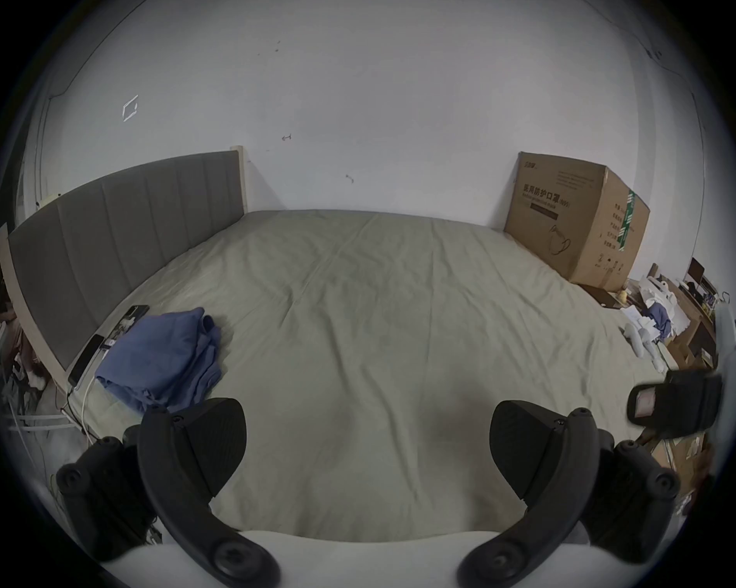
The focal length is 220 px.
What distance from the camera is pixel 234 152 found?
82.3 cm

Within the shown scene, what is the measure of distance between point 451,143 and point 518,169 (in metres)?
0.434

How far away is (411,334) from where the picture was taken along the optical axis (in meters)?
0.362

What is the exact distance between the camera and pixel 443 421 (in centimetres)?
23.3

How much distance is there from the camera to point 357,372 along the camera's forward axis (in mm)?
292

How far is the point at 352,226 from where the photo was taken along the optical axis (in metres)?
0.842

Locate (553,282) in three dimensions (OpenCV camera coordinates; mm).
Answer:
(655, -43, 599)

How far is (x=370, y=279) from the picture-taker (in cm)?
50.4

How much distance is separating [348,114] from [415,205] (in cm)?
59.1

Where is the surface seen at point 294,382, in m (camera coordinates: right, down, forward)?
(-0.098, 0.118, 0.269)

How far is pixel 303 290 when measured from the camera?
448mm

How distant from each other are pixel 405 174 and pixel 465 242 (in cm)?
49.7

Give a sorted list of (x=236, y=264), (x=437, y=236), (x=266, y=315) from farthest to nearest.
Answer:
(x=437, y=236)
(x=236, y=264)
(x=266, y=315)

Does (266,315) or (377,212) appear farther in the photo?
(377,212)

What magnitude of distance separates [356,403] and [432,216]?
1.103 metres

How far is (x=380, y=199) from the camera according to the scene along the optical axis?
3.551ft

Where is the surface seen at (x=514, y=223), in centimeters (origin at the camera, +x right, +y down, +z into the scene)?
(82.7, -40.0, 103.0)

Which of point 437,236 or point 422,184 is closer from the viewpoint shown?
point 437,236

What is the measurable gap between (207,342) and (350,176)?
39.93 inches

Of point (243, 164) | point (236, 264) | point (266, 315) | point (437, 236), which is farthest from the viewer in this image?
point (243, 164)

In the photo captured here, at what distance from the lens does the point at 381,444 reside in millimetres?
208

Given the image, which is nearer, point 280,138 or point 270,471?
point 270,471

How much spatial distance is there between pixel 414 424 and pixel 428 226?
0.872 metres
